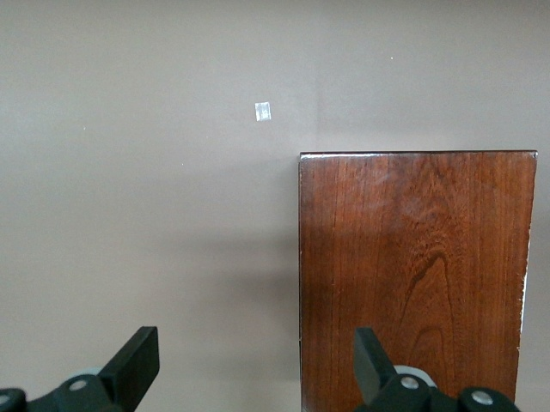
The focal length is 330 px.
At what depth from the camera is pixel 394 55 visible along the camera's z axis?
1.759 feet

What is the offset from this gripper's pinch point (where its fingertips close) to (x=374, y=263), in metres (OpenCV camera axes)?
(0.119, -0.001, 0.211)

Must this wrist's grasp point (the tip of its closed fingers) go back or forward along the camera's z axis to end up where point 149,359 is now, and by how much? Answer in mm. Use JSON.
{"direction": "back", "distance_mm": 22}

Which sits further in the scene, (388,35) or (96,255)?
(96,255)

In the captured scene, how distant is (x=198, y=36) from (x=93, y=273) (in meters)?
0.46

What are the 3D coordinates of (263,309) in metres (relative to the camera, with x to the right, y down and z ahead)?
(-0.026, 0.182, 0.608)

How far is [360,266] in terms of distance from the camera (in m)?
0.38

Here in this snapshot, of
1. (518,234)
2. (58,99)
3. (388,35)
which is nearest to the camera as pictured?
(518,234)

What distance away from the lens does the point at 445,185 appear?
362mm

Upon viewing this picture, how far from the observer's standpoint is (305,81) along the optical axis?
21.54 inches

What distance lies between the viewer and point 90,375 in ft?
0.36

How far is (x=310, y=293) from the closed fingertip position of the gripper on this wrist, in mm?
226

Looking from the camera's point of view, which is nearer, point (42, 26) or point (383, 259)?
point (383, 259)

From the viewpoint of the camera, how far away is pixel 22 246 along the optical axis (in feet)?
2.00

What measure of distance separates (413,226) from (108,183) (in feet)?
1.65

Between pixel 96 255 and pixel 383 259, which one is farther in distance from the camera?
pixel 96 255

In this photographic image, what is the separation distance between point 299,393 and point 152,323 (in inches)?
12.16

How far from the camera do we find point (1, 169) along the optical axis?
58.9 centimetres

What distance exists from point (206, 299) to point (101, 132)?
0.35 m

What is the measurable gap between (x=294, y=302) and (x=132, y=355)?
499 mm

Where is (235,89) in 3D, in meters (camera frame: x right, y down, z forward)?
(-0.071, -0.200, 0.553)

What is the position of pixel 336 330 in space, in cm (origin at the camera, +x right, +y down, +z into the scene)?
(6.9, 14.1, 38.8)

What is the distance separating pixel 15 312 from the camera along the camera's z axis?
0.63 metres

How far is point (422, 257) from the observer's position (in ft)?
1.22

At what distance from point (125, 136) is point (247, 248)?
287mm

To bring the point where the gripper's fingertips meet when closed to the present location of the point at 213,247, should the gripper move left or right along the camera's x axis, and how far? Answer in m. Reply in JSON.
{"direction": "left", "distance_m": 0.104}

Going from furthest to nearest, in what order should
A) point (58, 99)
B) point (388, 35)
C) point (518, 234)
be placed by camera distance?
point (58, 99) → point (388, 35) → point (518, 234)
